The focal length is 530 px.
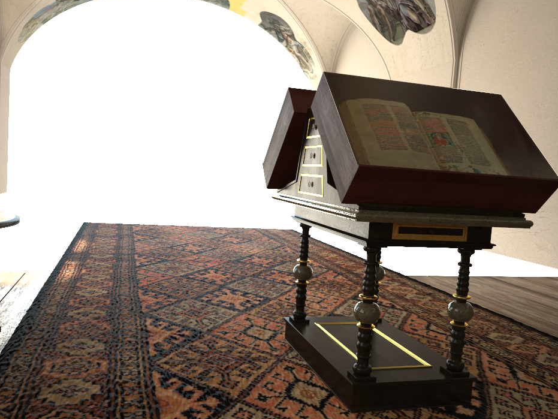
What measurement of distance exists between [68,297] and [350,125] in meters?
3.59

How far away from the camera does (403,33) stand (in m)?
13.8

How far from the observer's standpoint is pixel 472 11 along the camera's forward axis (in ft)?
39.0

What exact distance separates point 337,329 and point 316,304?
56.8 inches

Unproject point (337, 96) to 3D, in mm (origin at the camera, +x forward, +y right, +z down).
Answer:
(2975, 329, -630)

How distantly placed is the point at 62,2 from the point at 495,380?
18.2m

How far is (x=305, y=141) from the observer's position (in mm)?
3660

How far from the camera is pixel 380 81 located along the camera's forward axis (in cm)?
321

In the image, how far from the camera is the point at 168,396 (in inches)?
121

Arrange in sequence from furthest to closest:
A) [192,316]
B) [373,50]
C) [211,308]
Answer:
[373,50]
[211,308]
[192,316]

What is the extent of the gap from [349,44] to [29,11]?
33.8 feet

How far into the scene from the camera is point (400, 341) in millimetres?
3851

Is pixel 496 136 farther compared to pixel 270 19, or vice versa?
pixel 270 19

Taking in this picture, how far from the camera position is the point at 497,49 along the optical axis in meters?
11.0

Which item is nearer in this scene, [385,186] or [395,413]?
[385,186]

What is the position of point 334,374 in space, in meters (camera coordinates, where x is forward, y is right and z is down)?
(3.29, 0.34, 1.03)

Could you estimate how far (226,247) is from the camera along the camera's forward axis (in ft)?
29.4

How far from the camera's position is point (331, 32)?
18.5 meters

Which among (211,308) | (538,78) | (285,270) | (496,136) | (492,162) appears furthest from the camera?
(538,78)

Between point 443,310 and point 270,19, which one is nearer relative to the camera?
point 443,310

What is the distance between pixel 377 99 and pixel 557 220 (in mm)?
7633

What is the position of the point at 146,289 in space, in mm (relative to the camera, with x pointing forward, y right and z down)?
(5644, -1406, 853)

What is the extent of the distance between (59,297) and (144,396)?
2460mm
